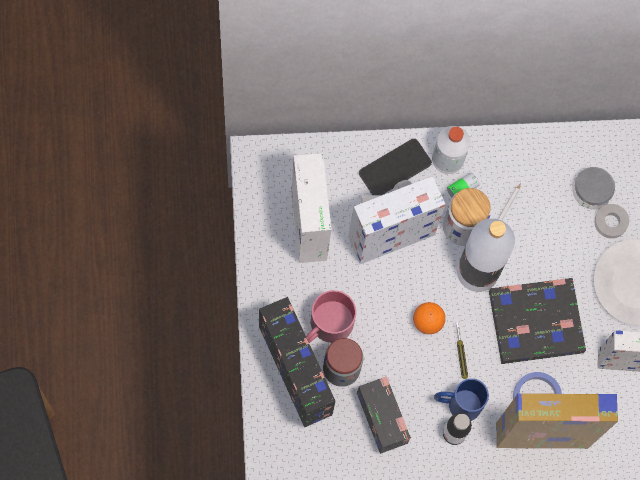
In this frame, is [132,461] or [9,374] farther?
[132,461]

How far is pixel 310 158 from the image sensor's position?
11.205 feet

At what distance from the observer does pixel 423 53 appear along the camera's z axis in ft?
12.324

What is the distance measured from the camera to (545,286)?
356.2 centimetres

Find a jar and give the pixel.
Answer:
[465, 214]

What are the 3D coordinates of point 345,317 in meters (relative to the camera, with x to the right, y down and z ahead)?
(0.052, 0.159, 3.555)

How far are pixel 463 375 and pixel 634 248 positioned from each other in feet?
1.486

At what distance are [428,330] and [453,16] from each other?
0.648 m

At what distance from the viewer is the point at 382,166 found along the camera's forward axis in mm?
3645

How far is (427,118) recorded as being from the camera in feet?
13.621

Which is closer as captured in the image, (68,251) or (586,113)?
(586,113)

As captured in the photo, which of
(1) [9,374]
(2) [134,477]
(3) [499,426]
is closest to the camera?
(3) [499,426]

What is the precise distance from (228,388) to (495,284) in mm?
1065

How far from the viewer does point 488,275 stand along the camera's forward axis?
3.458 m

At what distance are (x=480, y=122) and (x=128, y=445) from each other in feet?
3.924

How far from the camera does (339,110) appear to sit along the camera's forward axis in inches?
160.04

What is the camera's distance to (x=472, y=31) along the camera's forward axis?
11.989ft

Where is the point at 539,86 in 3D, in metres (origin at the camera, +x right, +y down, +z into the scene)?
(0.504, -0.352, 3.989)
